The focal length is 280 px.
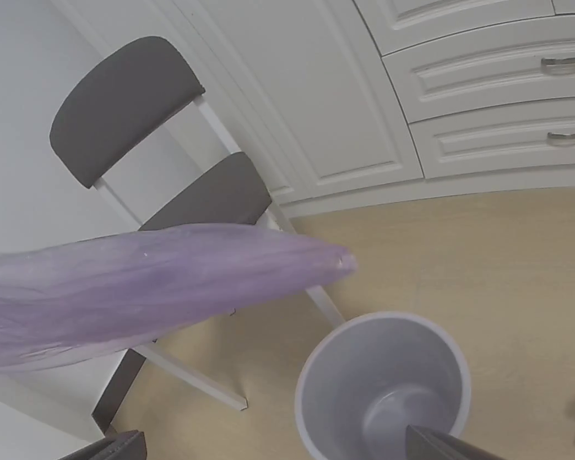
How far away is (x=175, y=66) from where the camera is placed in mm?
585

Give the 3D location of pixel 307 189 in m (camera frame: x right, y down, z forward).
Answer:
(0.073, -0.147, 1.043)

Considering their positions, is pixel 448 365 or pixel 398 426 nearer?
pixel 448 365

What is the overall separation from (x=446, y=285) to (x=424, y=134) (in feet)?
1.289

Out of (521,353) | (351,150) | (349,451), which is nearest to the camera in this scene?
(349,451)

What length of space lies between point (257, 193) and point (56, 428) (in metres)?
0.858

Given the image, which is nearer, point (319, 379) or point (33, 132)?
point (319, 379)

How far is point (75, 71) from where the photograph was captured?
89.4 cm

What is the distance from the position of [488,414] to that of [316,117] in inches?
32.22

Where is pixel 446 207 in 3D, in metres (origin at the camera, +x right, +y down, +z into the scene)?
(0.471, -0.081, 0.803)

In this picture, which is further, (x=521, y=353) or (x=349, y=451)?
(x=521, y=353)

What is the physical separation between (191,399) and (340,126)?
0.925 metres

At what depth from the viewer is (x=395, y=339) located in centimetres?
39.7

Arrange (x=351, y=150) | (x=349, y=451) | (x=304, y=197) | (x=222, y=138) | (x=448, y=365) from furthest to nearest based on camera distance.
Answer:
1. (x=304, y=197)
2. (x=351, y=150)
3. (x=222, y=138)
4. (x=349, y=451)
5. (x=448, y=365)

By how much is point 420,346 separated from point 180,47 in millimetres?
972

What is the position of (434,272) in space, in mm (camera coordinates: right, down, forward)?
(366, 93, 663)

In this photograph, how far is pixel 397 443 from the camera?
1.360 feet

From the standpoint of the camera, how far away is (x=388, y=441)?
1.390ft

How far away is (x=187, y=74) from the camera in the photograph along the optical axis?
597 millimetres

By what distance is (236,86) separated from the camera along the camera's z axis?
0.830m

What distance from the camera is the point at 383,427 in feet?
1.475

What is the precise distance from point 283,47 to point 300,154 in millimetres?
335

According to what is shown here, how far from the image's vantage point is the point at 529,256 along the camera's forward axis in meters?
0.546
